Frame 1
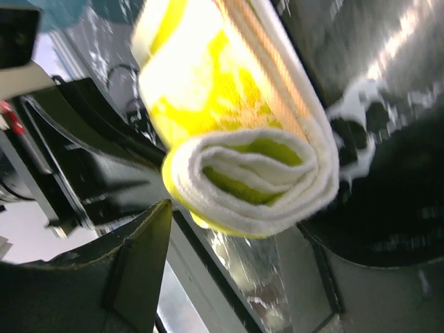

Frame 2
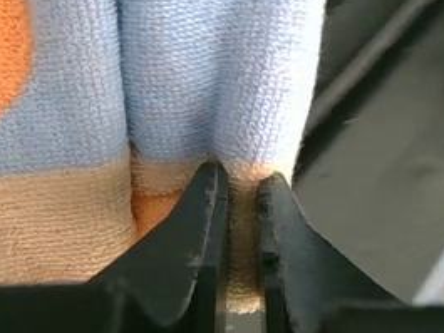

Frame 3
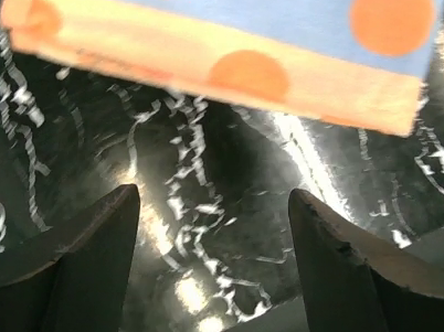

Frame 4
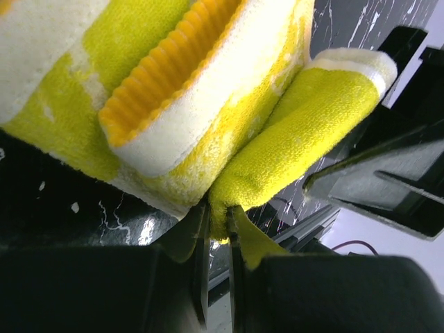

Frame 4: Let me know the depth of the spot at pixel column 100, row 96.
about 7.7 cm
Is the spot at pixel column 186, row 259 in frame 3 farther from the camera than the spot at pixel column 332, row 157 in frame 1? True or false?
true
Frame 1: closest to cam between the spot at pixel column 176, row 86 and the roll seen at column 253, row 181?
the roll seen at column 253, row 181
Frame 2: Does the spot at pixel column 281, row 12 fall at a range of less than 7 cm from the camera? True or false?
false
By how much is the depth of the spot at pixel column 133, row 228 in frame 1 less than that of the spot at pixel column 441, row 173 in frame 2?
22.0 cm
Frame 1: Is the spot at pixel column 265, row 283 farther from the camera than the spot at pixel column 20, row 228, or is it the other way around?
the spot at pixel column 20, row 228
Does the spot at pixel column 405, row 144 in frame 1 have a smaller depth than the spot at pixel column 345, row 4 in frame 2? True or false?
true
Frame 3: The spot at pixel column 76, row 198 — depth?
about 27.8 cm
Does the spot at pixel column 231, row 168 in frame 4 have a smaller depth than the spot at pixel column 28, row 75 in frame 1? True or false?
true
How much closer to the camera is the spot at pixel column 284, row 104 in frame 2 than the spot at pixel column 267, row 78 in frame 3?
11.2 cm
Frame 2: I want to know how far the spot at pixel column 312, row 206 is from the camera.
about 25.1 cm
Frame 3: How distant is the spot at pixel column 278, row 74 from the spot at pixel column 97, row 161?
about 12.6 cm
